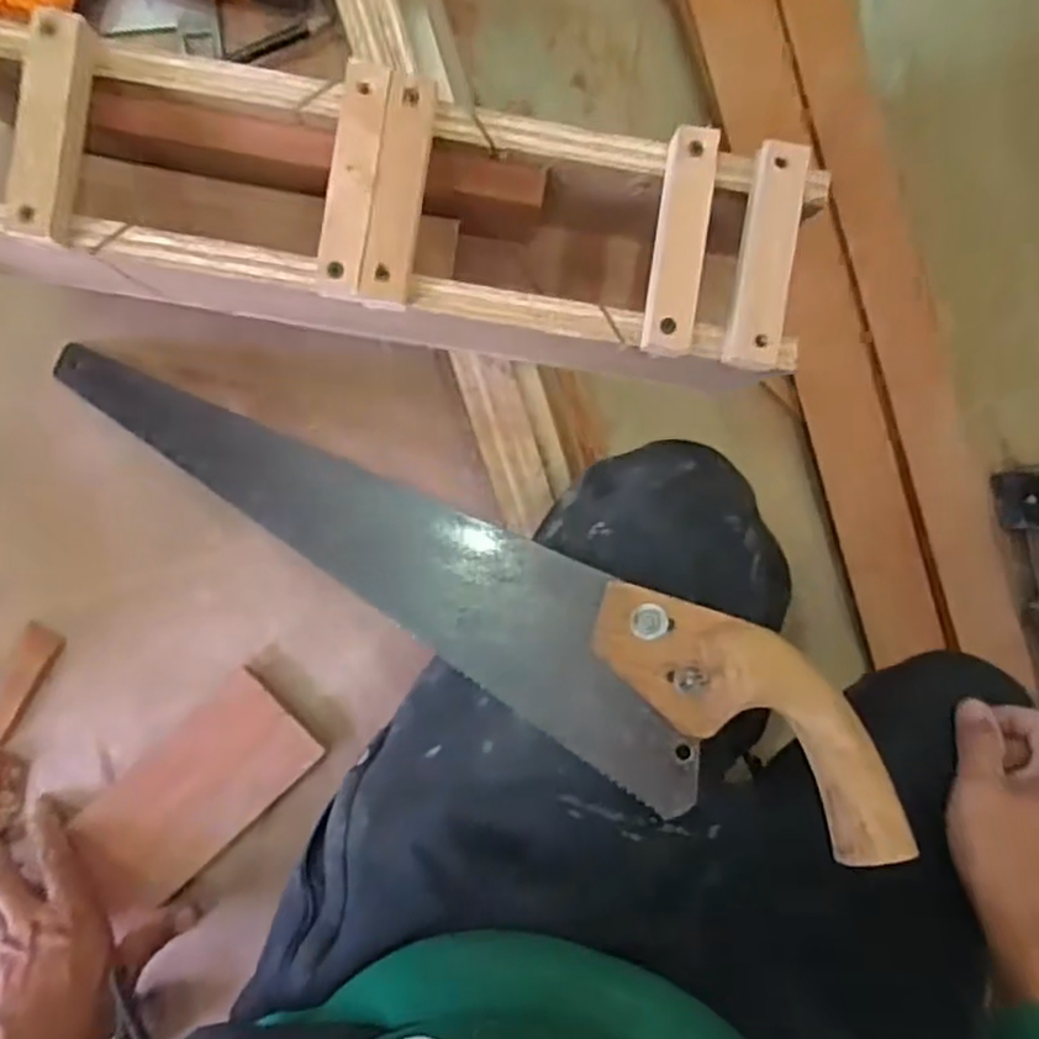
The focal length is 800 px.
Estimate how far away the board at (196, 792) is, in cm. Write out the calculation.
Endpoints: (98, 895), (294, 717)
Real size ~ 18.4 cm
Apparent size = sqrt((294 - 98)**2 + (895 - 717)**2) = 265 px
Depth = focal length * real size / apparent size = 800 * 18.4 / 265 = 55.5 cm
